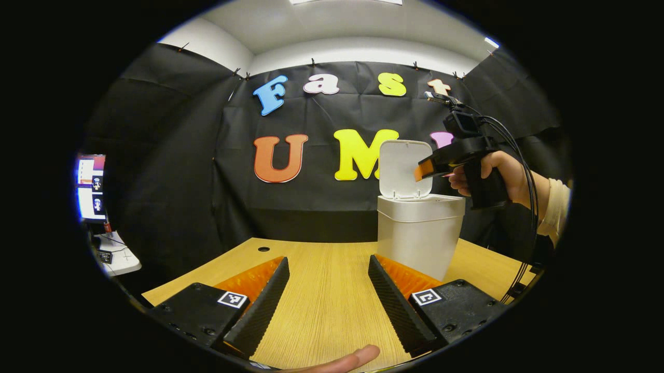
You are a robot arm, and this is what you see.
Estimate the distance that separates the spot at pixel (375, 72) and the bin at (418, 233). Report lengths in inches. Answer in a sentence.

The direct distance between the spot at pixel (375, 72) and the bin at (418, 233) works out to 43.7in.

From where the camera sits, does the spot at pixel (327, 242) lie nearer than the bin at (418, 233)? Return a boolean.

false

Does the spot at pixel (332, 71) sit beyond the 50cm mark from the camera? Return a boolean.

true

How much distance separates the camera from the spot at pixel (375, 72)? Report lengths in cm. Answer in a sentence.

The distance from the camera to the spot at pixel (375, 72) is 79.4cm.

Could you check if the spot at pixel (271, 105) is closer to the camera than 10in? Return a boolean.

false

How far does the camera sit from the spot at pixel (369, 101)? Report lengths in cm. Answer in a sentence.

The spot at pixel (369, 101) has a depth from the camera of 80.1cm.

